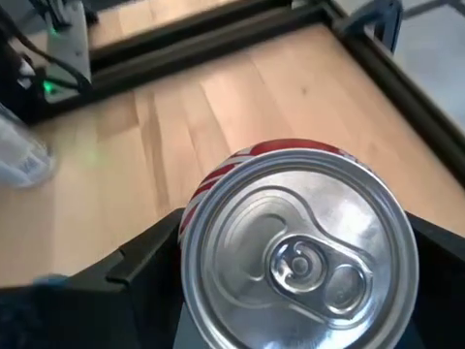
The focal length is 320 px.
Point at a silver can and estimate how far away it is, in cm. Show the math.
Location: (300, 257)
Endpoints: (181, 244), (415, 244)
Apparent size = 415 - 181 = 234 px
Real size ≈ 5.2 cm
Distance from the camera = focal length * real size / apparent size = 320 * 5.2 / 234 = 7.1 cm
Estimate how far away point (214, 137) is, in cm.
31.4
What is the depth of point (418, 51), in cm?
145.2
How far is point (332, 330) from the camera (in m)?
0.067
